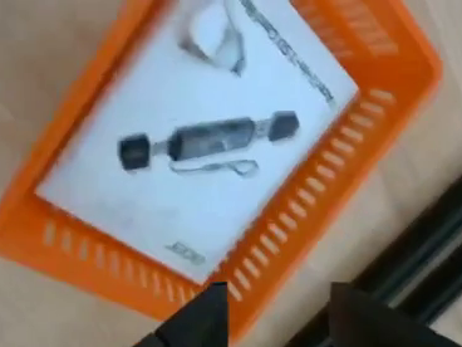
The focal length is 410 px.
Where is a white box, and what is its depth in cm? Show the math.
Location: (180, 215)
Edges: (126, 68), (278, 187)
Apparent size = sqrt((278 - 126)^2 + (187 - 68)^2) = 193 px
Real size: about 9.7 cm
Distance from the camera = focal length * real size / apparent size = 410 * 9.7 / 193 = 20.6 cm
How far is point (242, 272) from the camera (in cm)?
22.0
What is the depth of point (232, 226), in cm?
22.5
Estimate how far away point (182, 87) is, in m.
0.185
